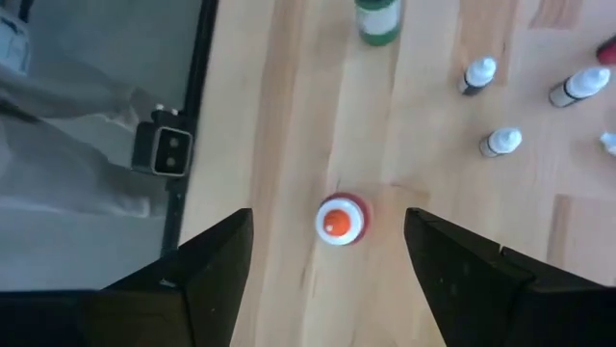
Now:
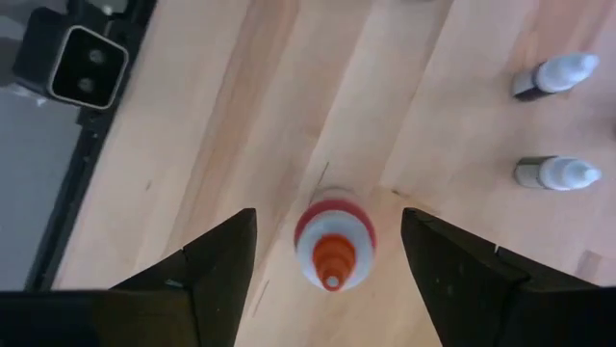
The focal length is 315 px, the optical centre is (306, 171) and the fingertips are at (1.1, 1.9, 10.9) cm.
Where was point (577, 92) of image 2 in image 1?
[511, 78]
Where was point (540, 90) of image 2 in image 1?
[473, 86]
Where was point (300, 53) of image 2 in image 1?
[304, 103]
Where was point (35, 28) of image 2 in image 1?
[139, 135]
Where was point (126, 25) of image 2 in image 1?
[186, 118]
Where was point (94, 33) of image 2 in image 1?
[171, 128]
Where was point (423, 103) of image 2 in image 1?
[398, 114]
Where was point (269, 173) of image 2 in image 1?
[300, 192]
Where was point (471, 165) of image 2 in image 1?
[445, 151]
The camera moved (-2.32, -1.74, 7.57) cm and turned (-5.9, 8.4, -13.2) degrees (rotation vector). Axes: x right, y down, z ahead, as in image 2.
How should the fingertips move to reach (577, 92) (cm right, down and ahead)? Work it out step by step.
Match in image 1: (511, 78)
Lens distortion: small
Corrected for the turn = (511, 78) rotated by (5.9, -8.4, 13.2) degrees = (473, 93)
Parallax in x = 473 - 577 = -104 px
Pixels from centre = 473 - 306 = 167 px
Depth = (focal length * move right - pixels from centre * move ahead) / parallax = (315 * (-2.32) - 167 * 7.57) / (-104) = (-730.8 - 1264.19) / (-104) = -1994.99 / (-104) = 19.2 cm
Right of the camera: about 16.8 cm
Down from the camera: about -4.9 cm
Offset = (right, down, depth) - fingertips = (16.8, -4.9, 19.2) - (1.1, 1.9, 10.9) = (15.7, -6.8, 8.3) cm
Would the fingertips close on that exact spot? no
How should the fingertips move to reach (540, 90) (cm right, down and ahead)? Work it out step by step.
Match in image 1: (473, 86)
Lens distortion: small
Corrected for the turn = (473, 86) rotated by (5.9, -8.4, 13.2) degrees = (439, 92)
Parallax in x = 439 - 540 = -101 px
Pixels from centre = 439 - 306 = 133 px
Depth = (focal length * move right - pixels from centre * move ahead) / parallax = (315 * (-2.32) - 133 * 7.57) / (-101) = (-730.8 - 1006.81) / (-101) = -1737.61 / (-101) = 17.2 cm
Right of the camera: about 13.0 cm
Down from the camera: about -4.5 cm
Offset = (right, down, depth) - fingertips = (13.0, -4.5, 17.2) - (1.1, 1.9, 10.9) = (11.9, -6.4, 6.3) cm
Would the fingertips close on that exact spot? no
